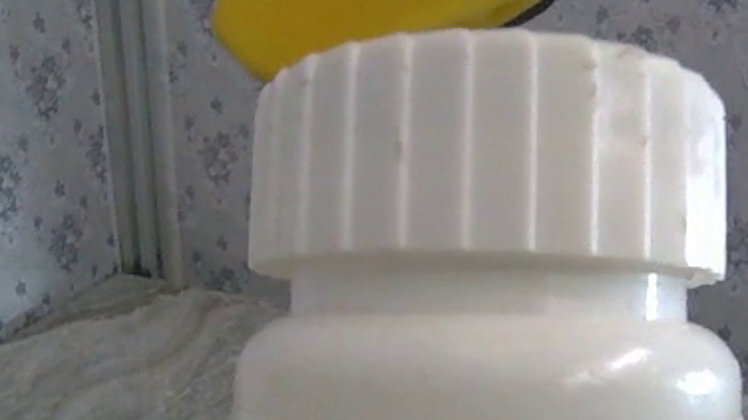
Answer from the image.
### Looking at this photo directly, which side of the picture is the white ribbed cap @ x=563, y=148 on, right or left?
Right

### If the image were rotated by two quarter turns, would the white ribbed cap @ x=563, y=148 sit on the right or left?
Left

